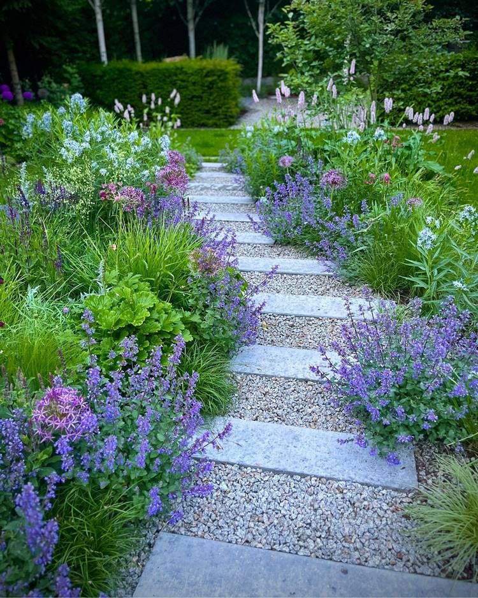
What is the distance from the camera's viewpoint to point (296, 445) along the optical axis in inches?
92.8

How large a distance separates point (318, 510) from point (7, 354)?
60.7 inches

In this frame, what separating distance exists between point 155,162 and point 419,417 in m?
3.46

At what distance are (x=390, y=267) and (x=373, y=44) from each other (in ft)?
12.0

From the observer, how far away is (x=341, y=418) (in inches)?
99.7

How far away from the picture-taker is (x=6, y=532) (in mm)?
1746

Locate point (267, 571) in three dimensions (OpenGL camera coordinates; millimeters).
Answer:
(106, -997, -1797)

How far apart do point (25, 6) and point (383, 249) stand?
33.3 feet

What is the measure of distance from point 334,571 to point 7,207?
2.94 meters

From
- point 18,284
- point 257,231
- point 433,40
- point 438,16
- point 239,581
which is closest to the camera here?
point 239,581

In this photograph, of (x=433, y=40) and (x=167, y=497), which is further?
(x=433, y=40)

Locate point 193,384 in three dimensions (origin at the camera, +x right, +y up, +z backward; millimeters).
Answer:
(-204, -384, -2197)

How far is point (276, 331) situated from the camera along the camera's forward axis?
3.29 m

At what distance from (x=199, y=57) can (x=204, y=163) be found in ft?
21.0

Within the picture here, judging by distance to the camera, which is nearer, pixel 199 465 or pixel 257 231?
pixel 199 465

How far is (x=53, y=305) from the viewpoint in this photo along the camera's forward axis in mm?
2855

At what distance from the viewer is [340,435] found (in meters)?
2.41

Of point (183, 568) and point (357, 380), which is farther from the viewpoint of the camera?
point (357, 380)

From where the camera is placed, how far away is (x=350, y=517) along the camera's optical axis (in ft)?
6.59

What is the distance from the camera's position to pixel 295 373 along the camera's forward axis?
2863mm

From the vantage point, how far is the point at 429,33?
5.89 m

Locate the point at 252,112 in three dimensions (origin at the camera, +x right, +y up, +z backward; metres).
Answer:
(0.38, 5.11, -13.46)

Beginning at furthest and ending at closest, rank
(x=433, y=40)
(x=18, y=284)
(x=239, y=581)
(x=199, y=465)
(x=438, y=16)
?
(x=438, y=16)
(x=433, y=40)
(x=18, y=284)
(x=199, y=465)
(x=239, y=581)
